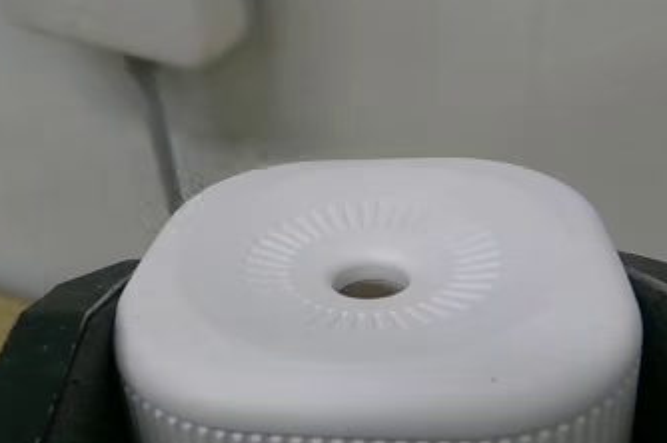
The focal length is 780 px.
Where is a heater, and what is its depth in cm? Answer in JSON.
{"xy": [378, 382], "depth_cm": 6.8}
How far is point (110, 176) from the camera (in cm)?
31.8
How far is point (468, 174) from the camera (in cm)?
10.8
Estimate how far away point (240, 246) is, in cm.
9.4
